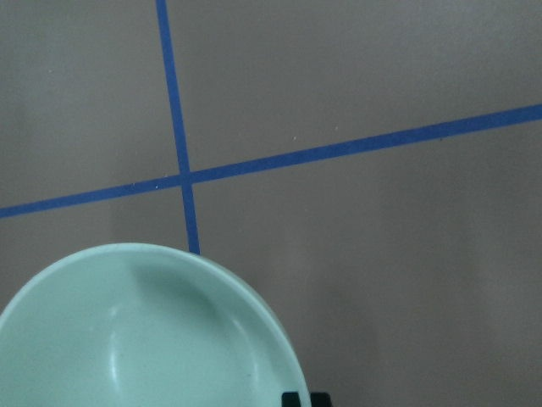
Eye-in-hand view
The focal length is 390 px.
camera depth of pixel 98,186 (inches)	14.1
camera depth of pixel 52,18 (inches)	14.9
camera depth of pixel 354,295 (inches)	11.2
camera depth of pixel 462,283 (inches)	10.3
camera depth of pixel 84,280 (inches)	7.0
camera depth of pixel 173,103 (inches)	13.2
